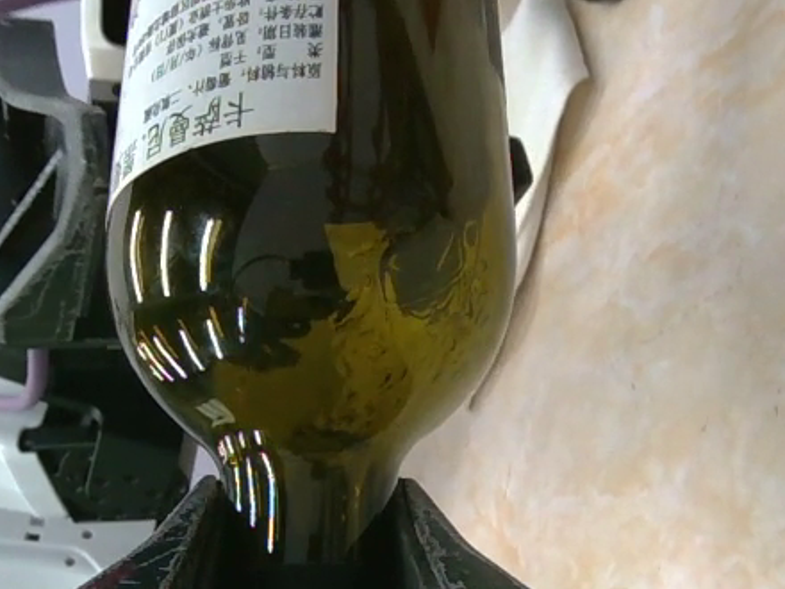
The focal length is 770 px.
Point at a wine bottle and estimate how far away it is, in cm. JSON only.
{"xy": [311, 265], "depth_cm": 11.5}
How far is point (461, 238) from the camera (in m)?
0.121
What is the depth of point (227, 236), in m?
0.115
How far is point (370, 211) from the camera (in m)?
0.115
